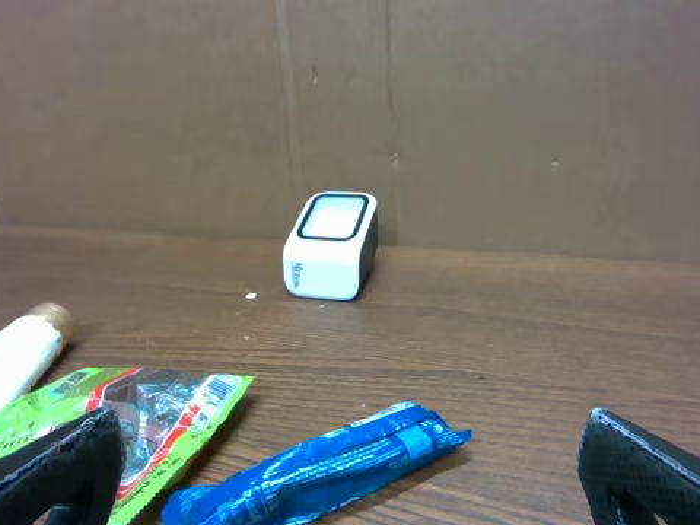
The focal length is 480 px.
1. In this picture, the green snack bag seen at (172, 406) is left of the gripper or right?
Left
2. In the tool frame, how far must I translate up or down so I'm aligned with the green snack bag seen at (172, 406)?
Down by 171 mm
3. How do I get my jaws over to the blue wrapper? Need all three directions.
Left by 5 mm, down by 153 mm, forward by 130 mm
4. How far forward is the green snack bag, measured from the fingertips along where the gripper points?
199 mm
